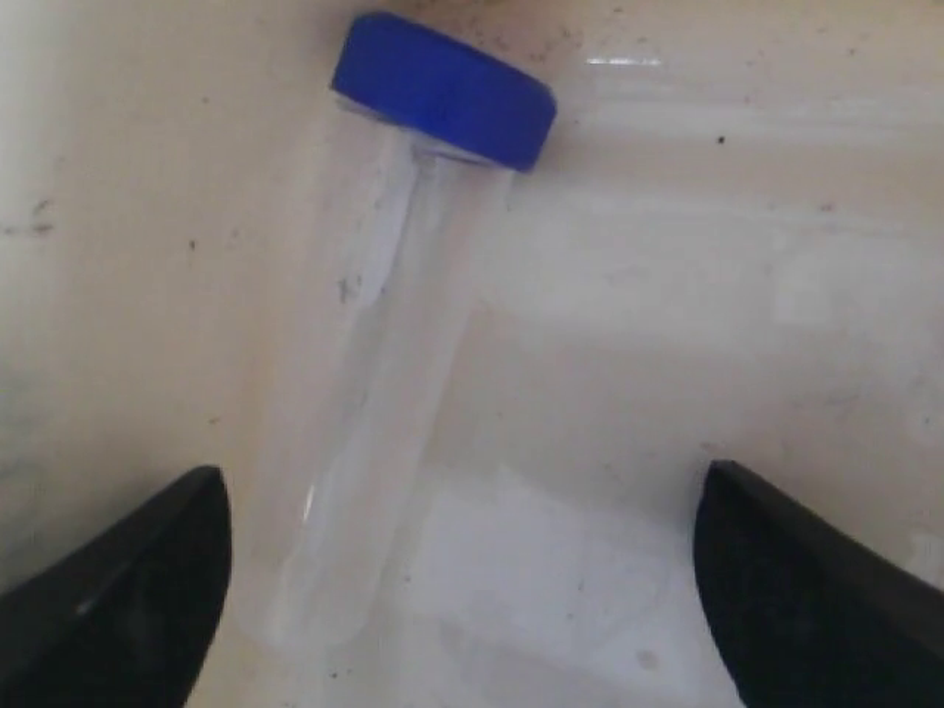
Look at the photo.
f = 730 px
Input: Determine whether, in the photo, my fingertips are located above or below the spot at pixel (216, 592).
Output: Above.
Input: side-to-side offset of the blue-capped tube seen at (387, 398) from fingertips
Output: Left 0.6 inches.
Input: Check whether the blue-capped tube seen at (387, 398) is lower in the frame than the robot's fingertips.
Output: No.
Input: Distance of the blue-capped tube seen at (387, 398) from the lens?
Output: Roughly 5.5 inches.
